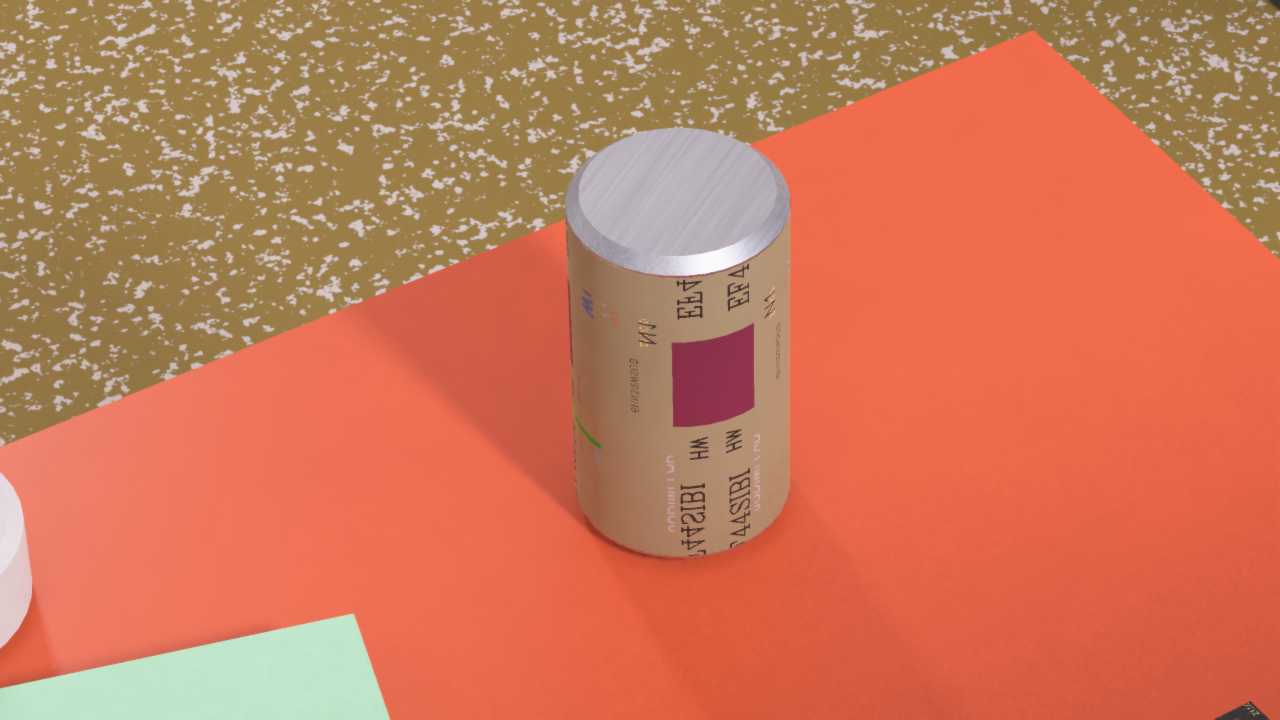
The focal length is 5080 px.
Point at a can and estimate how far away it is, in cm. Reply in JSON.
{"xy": [680, 341], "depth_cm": 147.9}
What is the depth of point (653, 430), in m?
1.50
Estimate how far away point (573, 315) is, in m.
1.50
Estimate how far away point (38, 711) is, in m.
1.45
